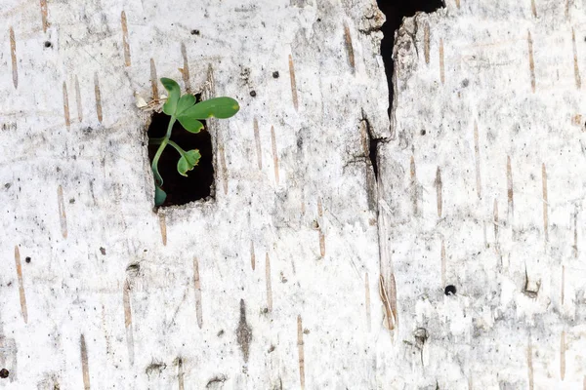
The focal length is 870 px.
[request] The green leaf at pixel [213, 108] — real length?
[reply] Best guess, 0.030 meters.
